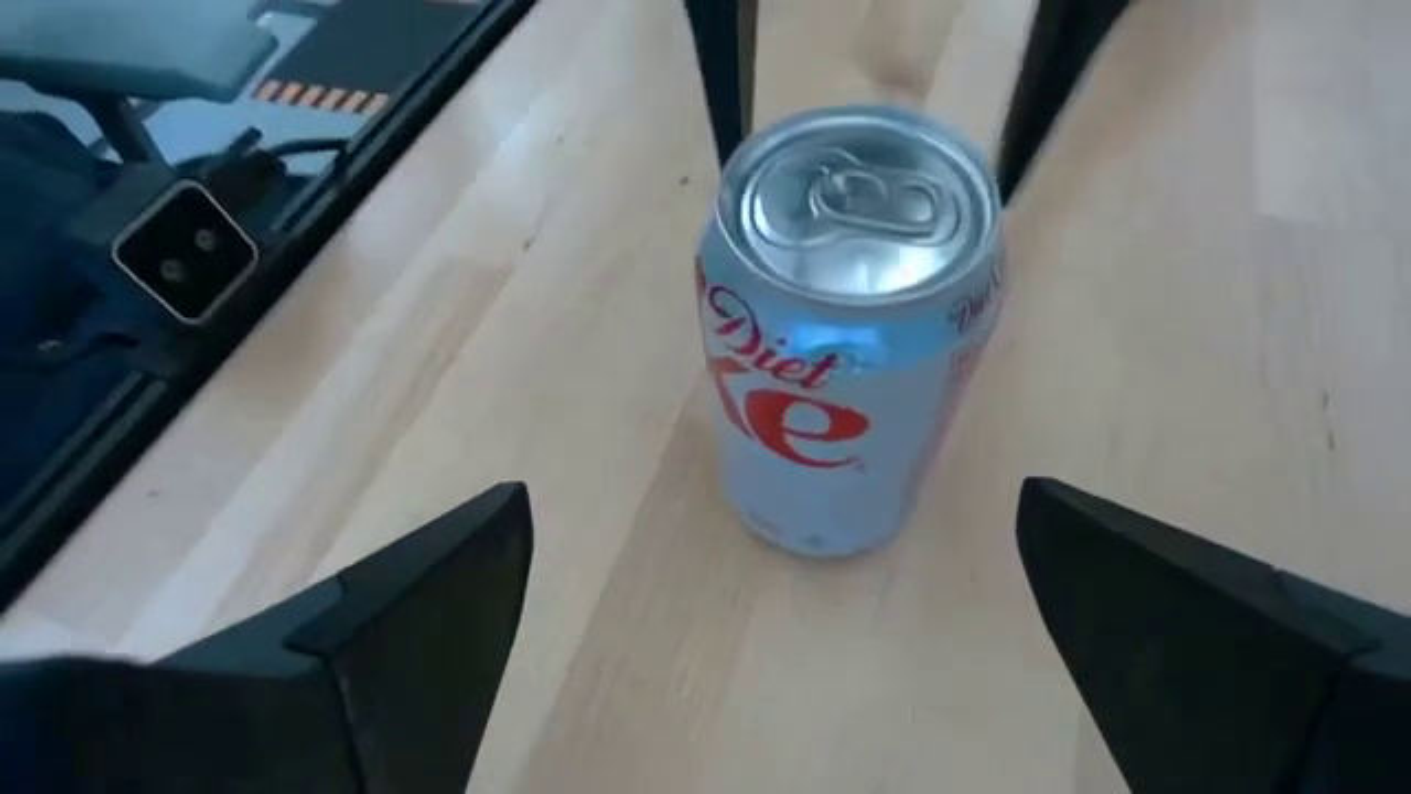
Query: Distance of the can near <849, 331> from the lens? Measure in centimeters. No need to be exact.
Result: 13 centimeters
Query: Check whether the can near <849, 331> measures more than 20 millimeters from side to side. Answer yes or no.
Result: yes
